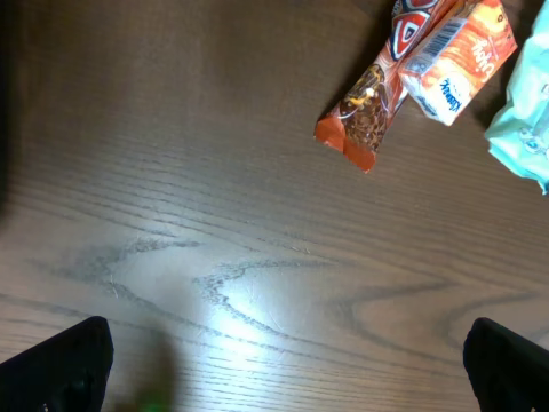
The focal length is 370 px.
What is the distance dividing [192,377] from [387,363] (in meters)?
0.173

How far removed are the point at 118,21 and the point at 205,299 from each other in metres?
0.209

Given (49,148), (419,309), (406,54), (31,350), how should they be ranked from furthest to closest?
(419,309) > (49,148) > (406,54) > (31,350)

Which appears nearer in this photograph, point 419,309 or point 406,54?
point 406,54

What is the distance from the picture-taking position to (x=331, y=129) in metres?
0.264

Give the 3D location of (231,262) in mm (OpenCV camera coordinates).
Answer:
(-34, 45, 295)

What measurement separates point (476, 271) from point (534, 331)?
0.097 metres

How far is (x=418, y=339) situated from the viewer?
0.332 meters

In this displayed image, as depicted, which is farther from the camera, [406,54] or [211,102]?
[211,102]

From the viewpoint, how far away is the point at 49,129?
0.842 feet

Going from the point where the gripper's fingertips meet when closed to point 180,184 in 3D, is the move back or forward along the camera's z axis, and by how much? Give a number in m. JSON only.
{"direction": "forward", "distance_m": 0.180}

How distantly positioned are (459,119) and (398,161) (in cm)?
5.8

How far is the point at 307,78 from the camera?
0.266 meters

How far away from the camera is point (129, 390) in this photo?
1.028 feet

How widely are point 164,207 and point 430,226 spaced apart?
0.214 m

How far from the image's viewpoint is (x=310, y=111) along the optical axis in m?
0.272

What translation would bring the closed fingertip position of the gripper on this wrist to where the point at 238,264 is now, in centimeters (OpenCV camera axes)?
(-3.1, 1.3, 20.1)

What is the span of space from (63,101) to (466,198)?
312 mm

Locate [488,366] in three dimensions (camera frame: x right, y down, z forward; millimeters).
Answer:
(49, 37, 82)

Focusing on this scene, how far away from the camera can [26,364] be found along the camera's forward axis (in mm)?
70

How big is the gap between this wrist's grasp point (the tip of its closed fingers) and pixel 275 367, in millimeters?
252

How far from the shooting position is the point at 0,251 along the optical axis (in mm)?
274

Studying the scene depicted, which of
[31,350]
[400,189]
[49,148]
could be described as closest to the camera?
[31,350]

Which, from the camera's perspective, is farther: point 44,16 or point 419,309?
point 419,309

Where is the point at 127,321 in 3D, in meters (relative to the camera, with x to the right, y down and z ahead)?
(-0.117, 0.091, 0.298)

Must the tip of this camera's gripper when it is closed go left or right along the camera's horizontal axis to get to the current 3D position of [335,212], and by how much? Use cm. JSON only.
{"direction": "right", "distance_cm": 4.6}

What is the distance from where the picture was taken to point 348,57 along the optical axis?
0.266 m
